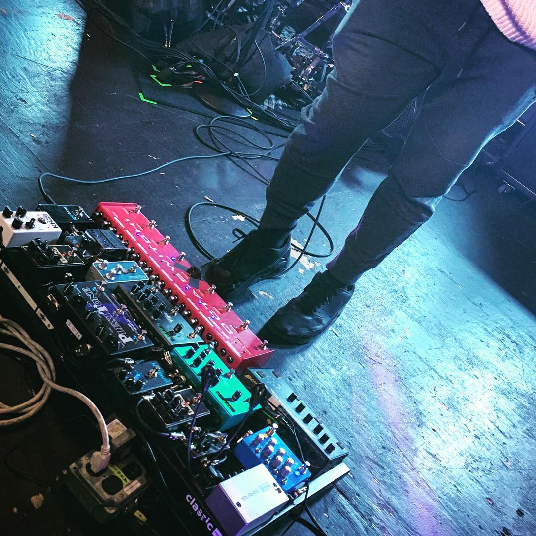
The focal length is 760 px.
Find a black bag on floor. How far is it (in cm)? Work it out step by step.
Location: (230, 54)
Endpoints: (189, 38), (289, 80)
Size in pixels = sqrt((289 - 189)^2 + (80 - 38)^2) = 108 px
Physical size: about 37.4 cm
Depth = focal length * physical size / size in pixels = 760 * 37.4 / 108 = 263.2 cm
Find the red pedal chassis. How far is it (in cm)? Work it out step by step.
Location: (185, 286)
Endpoints: (106, 202), (259, 365)
Size in pixels = sqrt((259 - 106)^2 + (365 - 202)^2) = 224 px
Physical size: about 42.6 cm
Depth = focal length * physical size / size in pixels = 760 * 42.6 / 224 = 144.5 cm
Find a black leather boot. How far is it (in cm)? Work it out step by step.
Location: (308, 311)
Endpoints: (269, 340), (353, 285)
Size in pixels = sqrt((353 - 269)^2 + (340 - 285)^2) = 100 px
Physical size: about 20.8 cm
Depth = focal length * physical size / size in pixels = 760 * 20.8 / 100 = 158.1 cm
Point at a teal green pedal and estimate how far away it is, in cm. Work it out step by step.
Location: (221, 386)
Endpoints: (182, 347), (242, 417)
Size in pixels = sqrt((242 - 182)^2 + (417 - 347)^2) = 92 px
Physical size: about 15.4 cm
Depth = focal length * physical size / size in pixels = 760 * 15.4 / 92 = 127.2 cm
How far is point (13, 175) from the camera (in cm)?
153.1
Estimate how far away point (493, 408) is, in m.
1.749
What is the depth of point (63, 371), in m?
1.210
